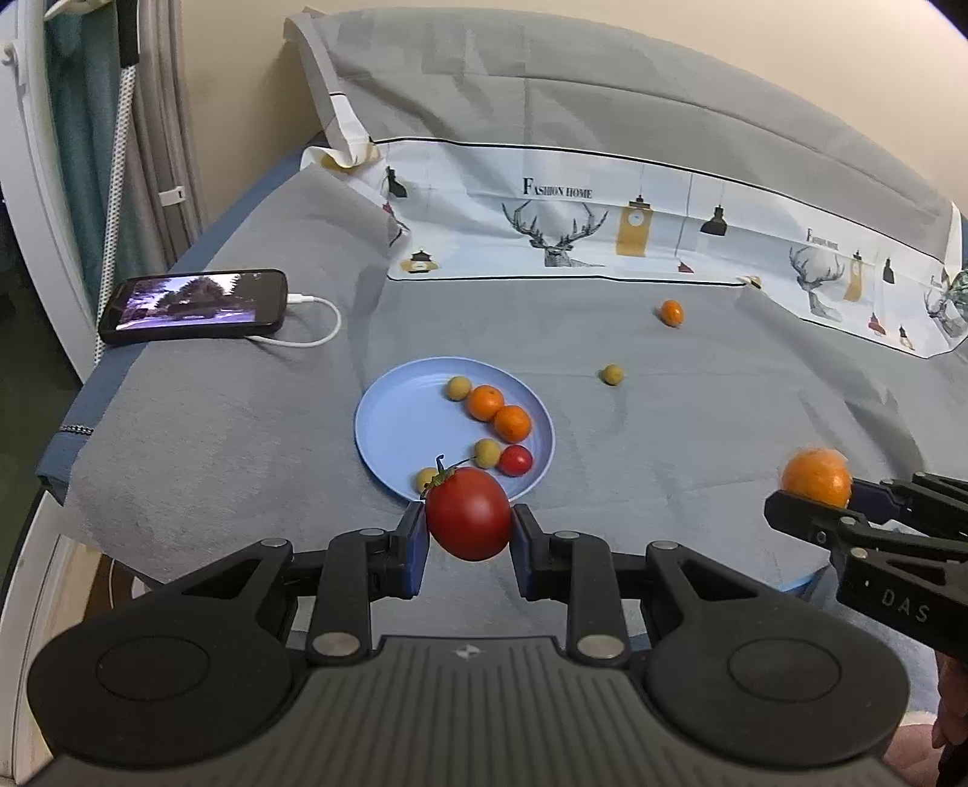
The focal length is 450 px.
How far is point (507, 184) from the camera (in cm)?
68.0
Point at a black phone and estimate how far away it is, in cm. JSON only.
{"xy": [219, 304], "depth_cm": 30.7}
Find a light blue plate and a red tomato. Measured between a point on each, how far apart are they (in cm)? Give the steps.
Light blue plate: pixel (408, 422), depth ≈ 45.6 cm
Red tomato: pixel (469, 509), depth ≈ 13.5 cm
Offset across the image ≈ 6.6 cm
Depth offset = 45.6 − 13.5 = 32.1 cm
Straight-line distance = √(offset across the image² + depth offset²) = √(6.6² + 32.1²) = 32.8 cm
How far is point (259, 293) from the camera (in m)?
0.326
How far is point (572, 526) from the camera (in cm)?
40.3
